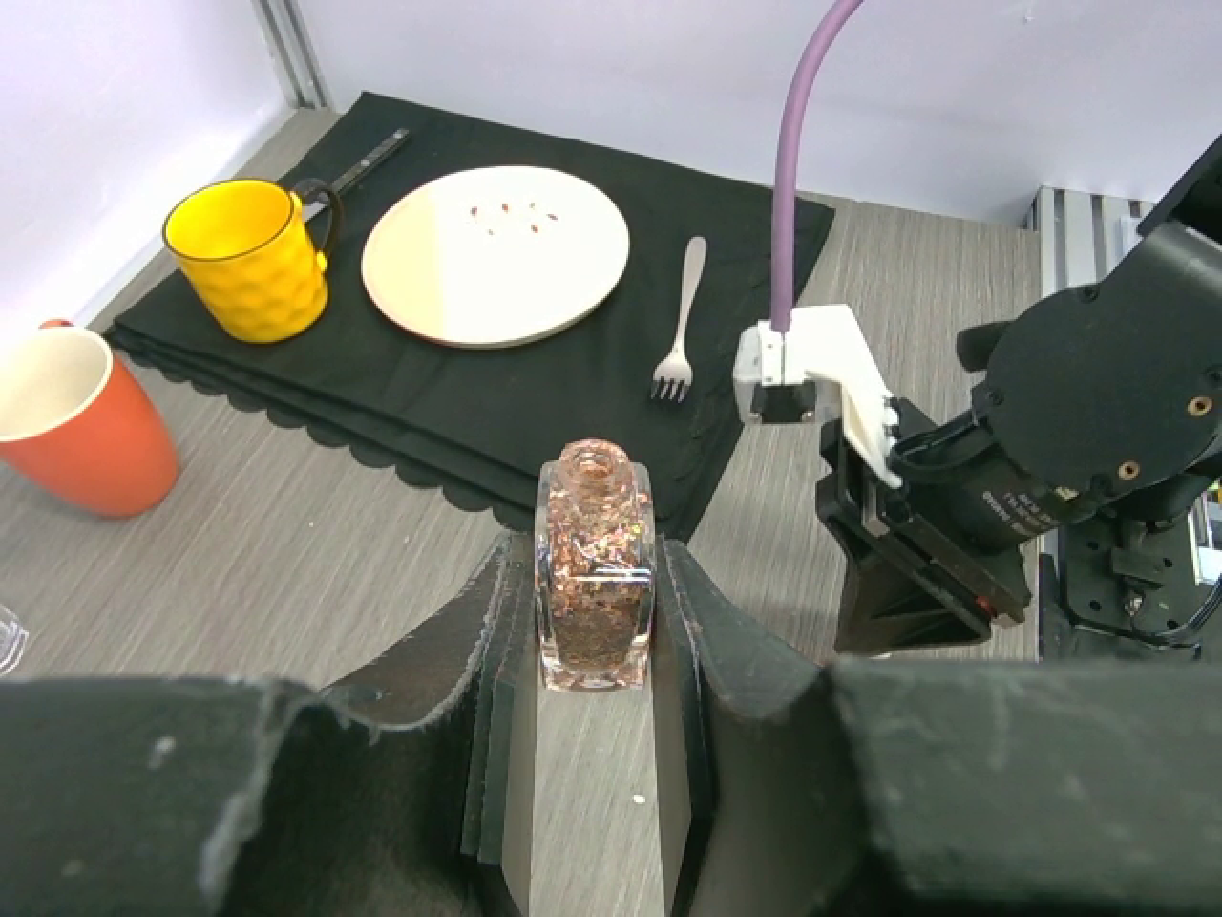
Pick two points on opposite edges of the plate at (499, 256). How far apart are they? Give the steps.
True size ~ 20.8 cm
Edge pixels: (363, 256), (627, 256)
Size in the image = 627 - 363 = 264 px
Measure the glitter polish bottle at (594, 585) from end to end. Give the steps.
True size ~ 4.4 cm
Edge pixels: (594, 440), (594, 688)
Size in the image = 688 - 440 = 248 px
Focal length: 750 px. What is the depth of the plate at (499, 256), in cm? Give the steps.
Distance = focal length * true size / size in the image = 750 * 20.8 / 264 = 59.1 cm
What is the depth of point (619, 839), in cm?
36.3
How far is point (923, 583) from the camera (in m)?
0.305
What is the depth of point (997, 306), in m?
0.566
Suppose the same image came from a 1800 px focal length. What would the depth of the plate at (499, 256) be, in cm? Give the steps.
Distance = focal length * true size / size in the image = 1800 * 20.8 / 264 = 141.8 cm
